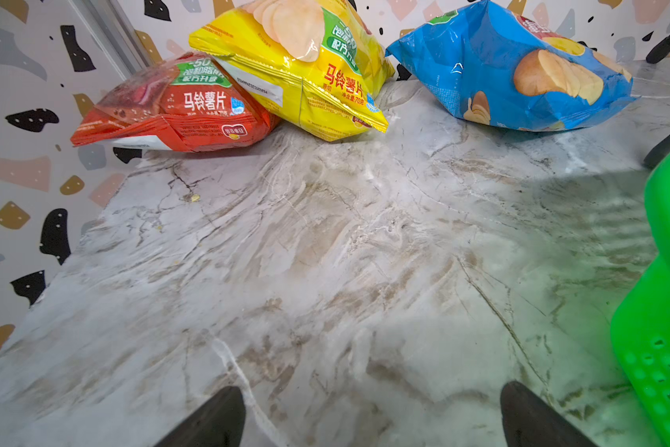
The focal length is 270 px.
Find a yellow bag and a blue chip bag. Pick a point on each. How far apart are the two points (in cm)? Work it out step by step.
Yellow bag: pixel (301, 51), depth ≈ 21.5 cm
Blue chip bag: pixel (508, 74), depth ≈ 22.1 cm
Difference in the image plane ≈ 17.2 cm
Depth difference = 22.1 - 21.5 = 0.6 cm
Distance = √(difference in the image plane² + depth difference²) = √(17.2² + 0.6²) = 17.2 cm
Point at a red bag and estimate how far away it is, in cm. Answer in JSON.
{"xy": [180, 107], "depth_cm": 22.4}
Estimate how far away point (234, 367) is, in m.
0.162
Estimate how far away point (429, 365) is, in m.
0.157
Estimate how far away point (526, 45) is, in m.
0.214
